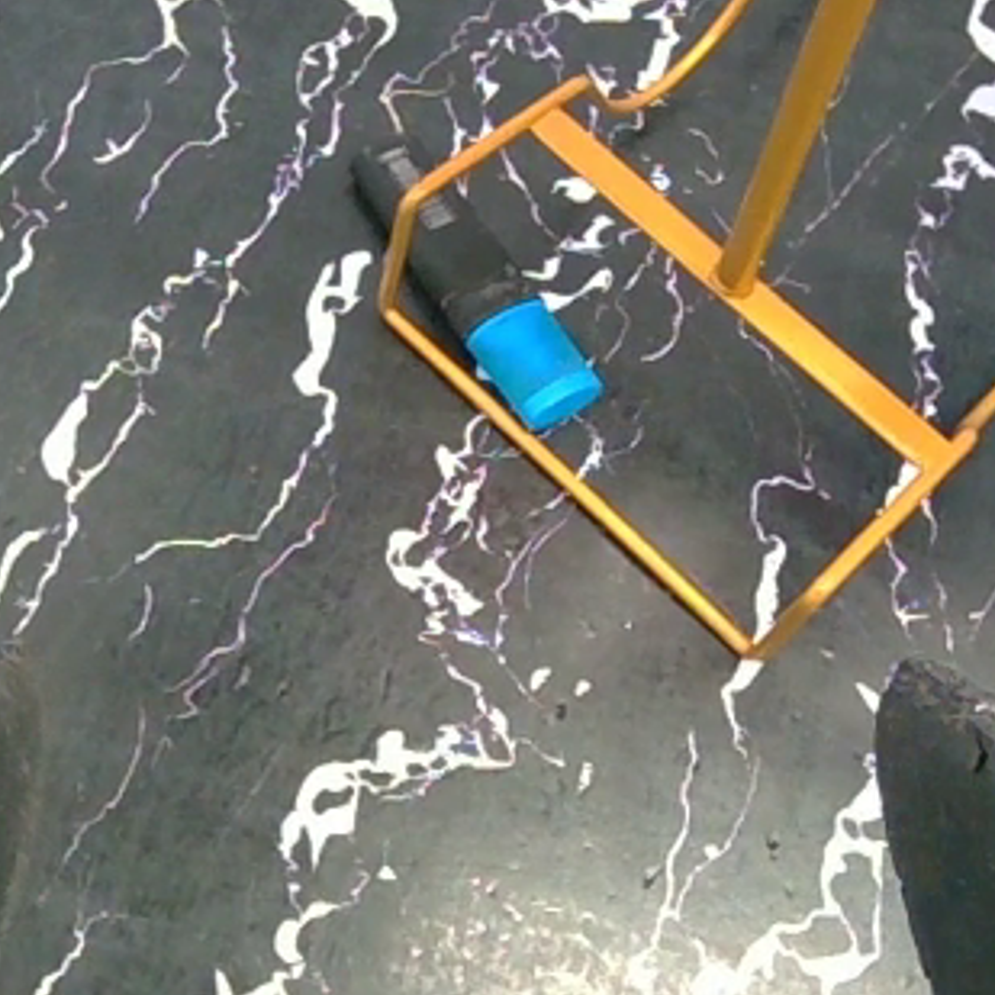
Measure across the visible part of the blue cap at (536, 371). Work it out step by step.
Physical span ≈ 3.6 cm
Endpoints: (496, 317), (571, 418)
Apparent span = √((571 - 496)² + (418 - 317)²) = 126 px
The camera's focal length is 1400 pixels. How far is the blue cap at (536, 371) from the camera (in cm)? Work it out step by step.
Distance from the camera = focal length · physical span / apparent span = 1400 · 3.6 / 126 = 40.0 cm
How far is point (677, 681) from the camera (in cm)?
37.3
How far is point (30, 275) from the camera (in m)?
0.405
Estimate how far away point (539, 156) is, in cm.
44.4
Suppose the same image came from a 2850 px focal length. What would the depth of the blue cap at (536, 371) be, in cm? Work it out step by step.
Distance from the camera = focal length · physical span / apparent span = 2850 · 3.6 / 126 = 81.4 cm
